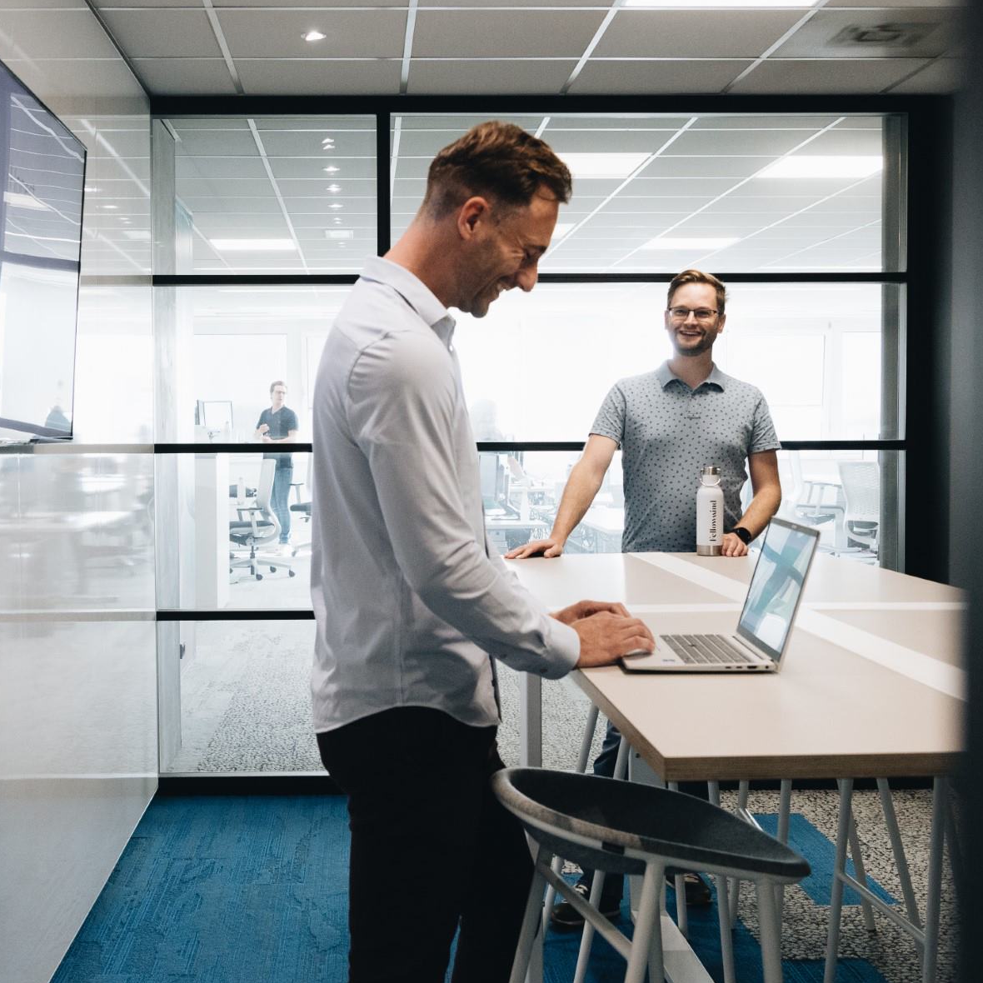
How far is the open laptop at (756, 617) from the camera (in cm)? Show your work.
Edges: (658, 672), (813, 527)
Real size ≈ 34.5 cm
Size in pixels = √((813 − 658)² + (672 − 527)²) = 212 px
Focal length ≈ 1210 px
Depth = focal length × real size / size in pixels = 1210 × 34.5 / 212 = 196.9 cm
